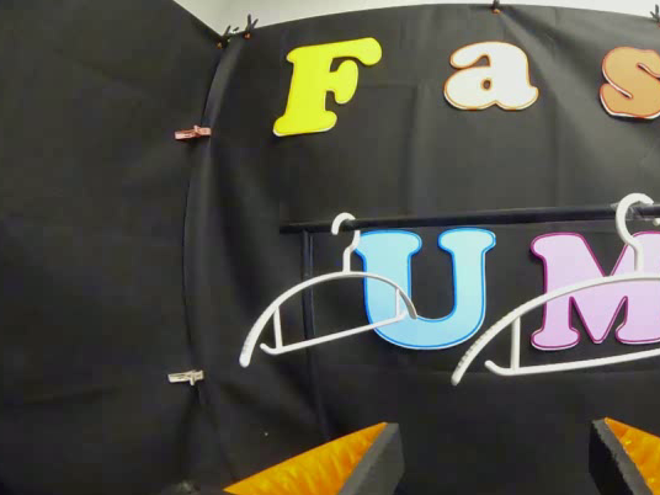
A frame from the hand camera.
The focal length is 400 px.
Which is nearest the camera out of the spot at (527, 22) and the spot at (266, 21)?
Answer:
The spot at (527, 22)
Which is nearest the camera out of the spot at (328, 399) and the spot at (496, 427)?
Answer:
The spot at (496, 427)
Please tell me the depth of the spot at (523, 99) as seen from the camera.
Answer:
About 32.0 in
